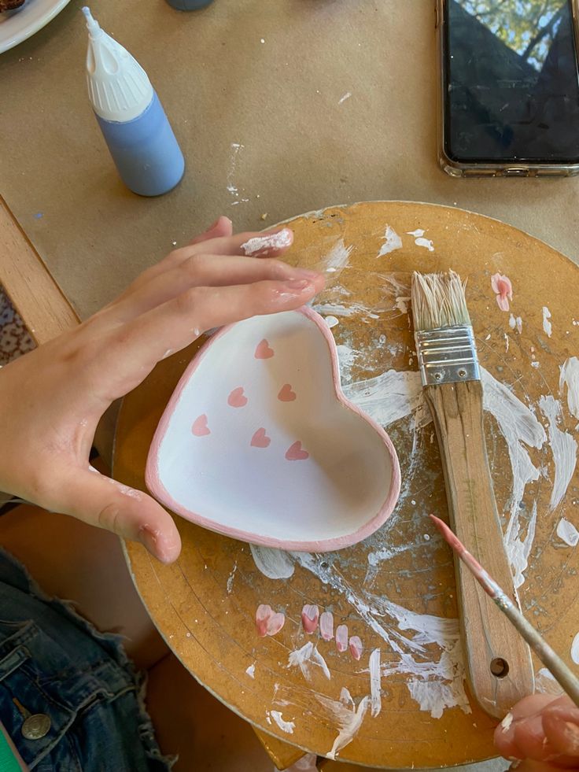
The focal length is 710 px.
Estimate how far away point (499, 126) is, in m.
0.382
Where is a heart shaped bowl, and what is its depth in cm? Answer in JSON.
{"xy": [273, 440], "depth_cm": 33.5}
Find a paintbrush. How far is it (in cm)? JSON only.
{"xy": [468, 488], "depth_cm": 32.1}
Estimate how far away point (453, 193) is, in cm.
39.6
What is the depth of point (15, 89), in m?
0.411
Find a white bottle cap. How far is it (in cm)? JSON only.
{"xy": [114, 77], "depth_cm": 31.1}
